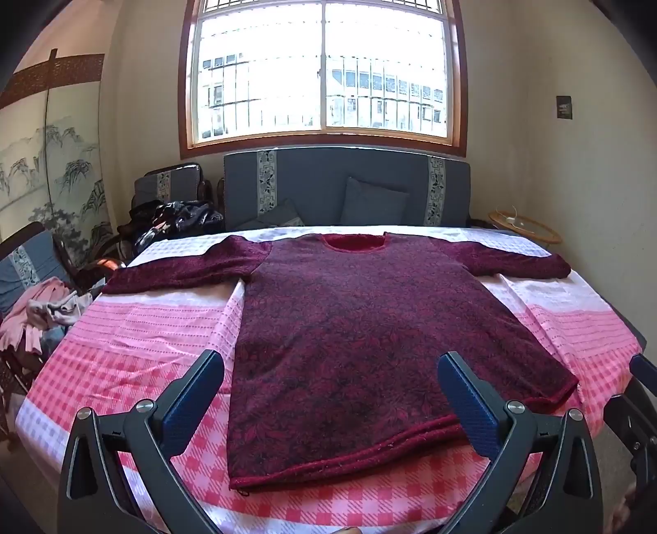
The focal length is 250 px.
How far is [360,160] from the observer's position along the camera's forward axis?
1.290 m

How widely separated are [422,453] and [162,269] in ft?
1.832

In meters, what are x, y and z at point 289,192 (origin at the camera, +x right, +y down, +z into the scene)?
(-0.223, -0.475, 1.356)

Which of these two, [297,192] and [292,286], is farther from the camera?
[297,192]

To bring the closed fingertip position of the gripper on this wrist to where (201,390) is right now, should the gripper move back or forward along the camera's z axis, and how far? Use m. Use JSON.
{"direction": "back", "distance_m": 0.049}

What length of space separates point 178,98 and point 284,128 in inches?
31.94

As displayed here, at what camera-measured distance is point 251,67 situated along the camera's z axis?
1.259m

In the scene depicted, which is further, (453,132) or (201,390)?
(453,132)

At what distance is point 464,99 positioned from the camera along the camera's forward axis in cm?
122.2

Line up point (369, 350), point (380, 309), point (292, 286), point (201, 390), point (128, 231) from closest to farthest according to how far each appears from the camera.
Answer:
point (201, 390), point (369, 350), point (380, 309), point (292, 286), point (128, 231)

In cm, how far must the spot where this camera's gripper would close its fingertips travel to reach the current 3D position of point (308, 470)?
12.7

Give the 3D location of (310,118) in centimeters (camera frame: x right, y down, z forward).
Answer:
(-12.6, -107.6, 147.1)

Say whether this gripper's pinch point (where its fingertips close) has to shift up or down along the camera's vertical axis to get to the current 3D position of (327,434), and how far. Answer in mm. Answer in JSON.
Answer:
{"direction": "down", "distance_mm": 108}

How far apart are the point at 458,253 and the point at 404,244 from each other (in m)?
0.132

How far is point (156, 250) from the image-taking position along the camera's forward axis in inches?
23.31

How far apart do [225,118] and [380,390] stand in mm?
1917

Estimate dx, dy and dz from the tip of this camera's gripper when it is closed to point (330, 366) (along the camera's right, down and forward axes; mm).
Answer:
(2, 64, 133)

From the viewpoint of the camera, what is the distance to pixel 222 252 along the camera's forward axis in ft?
1.640

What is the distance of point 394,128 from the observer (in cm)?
151.7

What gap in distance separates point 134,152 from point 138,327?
5.715 feet

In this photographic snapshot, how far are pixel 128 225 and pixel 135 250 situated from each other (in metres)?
0.476

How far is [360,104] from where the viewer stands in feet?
4.673

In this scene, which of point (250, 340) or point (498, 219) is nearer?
point (250, 340)

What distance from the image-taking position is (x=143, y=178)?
1254mm

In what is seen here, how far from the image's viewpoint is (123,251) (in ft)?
3.806

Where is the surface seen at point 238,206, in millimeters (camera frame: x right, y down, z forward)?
(-530, -413, 1370)

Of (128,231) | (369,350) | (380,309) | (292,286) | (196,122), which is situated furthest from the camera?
(196,122)
